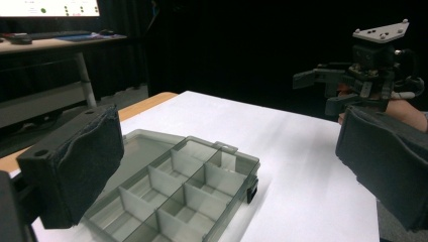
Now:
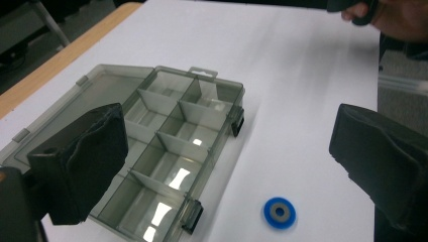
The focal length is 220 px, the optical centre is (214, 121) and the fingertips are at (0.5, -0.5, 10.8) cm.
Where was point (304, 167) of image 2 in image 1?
[310, 240]
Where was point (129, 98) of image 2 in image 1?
[159, 157]
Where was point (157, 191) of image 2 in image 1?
[173, 238]
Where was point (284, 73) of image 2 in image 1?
[291, 160]
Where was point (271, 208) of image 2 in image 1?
out of view
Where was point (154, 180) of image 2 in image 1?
[178, 220]
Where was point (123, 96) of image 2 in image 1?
[154, 155]
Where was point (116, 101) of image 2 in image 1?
[147, 159]
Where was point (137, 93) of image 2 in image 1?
[169, 153]
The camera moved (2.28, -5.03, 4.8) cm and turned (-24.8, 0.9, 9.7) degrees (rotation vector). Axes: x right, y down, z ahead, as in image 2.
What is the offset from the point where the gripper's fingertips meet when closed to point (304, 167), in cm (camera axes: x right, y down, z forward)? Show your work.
Match in image 1: (310, 240)
Lens distortion: small
With the camera's turn undone = (310, 240) rotated by (24.8, -0.9, -9.7) degrees = (305, 120)
Disparity in y = 120 - 167 = -47 px
Pixels from centre = 120 - 121 = -1 px
Depth = (focal length * move down - pixels from centre * move ahead) / disparity = (220 * (-5.03) - (-1) * 4.8) / (-47) = (-1106.6 - (-4.8)) / (-47) = -1101.8 / (-47) = 23.4 cm
Right of the camera: about 9.6 cm
Down from the camera: about 5.1 cm
From the fingertips = (right, down, depth) - fingertips = (9.6, 5.1, 23.4) - (0.5, -0.5, 10.8) = (9.1, 5.6, 12.6) cm
Between the fingers? no
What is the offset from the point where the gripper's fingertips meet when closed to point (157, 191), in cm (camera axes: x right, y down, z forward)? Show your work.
Match in image 1: (173, 238)
Lens distortion: small
With the camera's turn undone = (173, 238) rotated by (24.8, -0.9, -9.7) degrees = (185, 139)
Disparity in y = 139 - 191 = -52 px
Pixels from centre = 139 - 121 = 18 px
Depth = (focal length * move down - pixels from centre * move ahead) / disparity = (220 * (-5.03) - 18 * 4.8) / (-52) = (-1106.6 - 86.4) / (-52) = -1193 / (-52) = 22.9 cm
Right of the camera = (x - centre x) * depth / focal length = (157 - 214) * 22.9 / 220 = -5.9 cm
Down from the camera = (y - centre y) * depth / focal length = (191 - 121) * 22.9 / 220 = 7.3 cm
From the fingertips = (right, down, depth) - fingertips = (-5.9, 7.3, 22.9) - (0.5, -0.5, 10.8) = (-6.4, 7.8, 12.1) cm
Between the fingers? no
